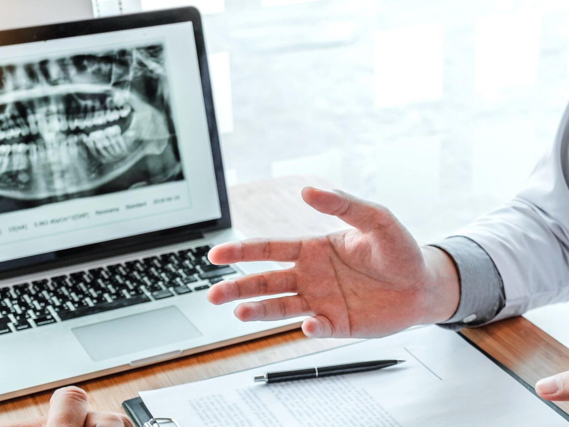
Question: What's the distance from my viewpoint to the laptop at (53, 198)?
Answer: approx. 124 centimetres

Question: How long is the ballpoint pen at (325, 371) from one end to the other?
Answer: approx. 13 centimetres

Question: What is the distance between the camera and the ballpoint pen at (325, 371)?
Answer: approx. 110 centimetres

